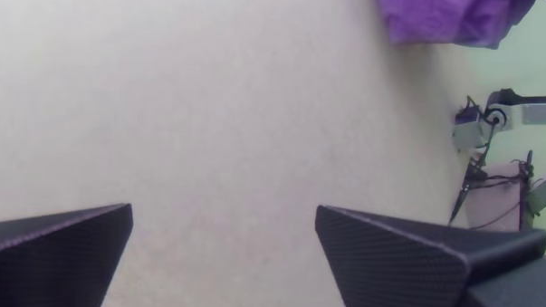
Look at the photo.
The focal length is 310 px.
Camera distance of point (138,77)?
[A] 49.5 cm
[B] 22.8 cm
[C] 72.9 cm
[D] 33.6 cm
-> [B]
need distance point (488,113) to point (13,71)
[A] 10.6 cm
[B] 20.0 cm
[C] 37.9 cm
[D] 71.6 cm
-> [D]
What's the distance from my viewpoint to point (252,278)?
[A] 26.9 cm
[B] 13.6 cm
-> [A]
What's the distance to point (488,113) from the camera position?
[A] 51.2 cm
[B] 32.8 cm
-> [A]
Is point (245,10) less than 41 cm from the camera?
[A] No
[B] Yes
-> [B]
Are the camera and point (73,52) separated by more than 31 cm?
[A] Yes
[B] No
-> [B]
